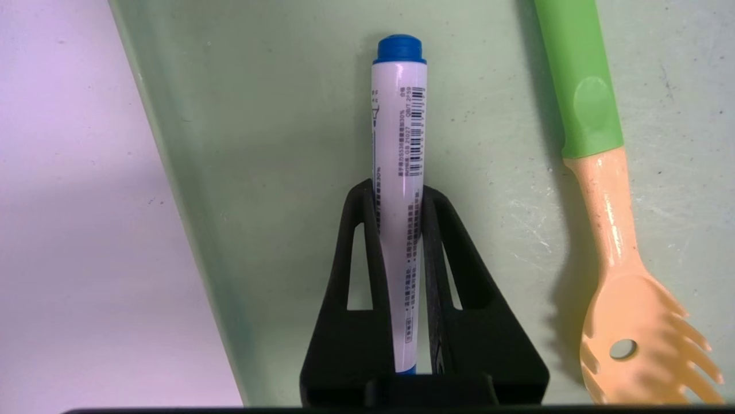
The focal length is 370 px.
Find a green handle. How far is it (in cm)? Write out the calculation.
Location: (567, 16)
Opposite edges: (553, 79), (608, 69)
Span in the image = √((608 - 553)² + (79 - 69)²) = 56 px
Physical span ≈ 1.4 cm
Depth = focal length × physical span / span in the image = 370 × 1.4 / 56 = 9.2 cm
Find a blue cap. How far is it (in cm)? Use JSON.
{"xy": [399, 48], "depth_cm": 11.7}
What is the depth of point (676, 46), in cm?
10.4
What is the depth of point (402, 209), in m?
0.14
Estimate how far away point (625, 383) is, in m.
0.12
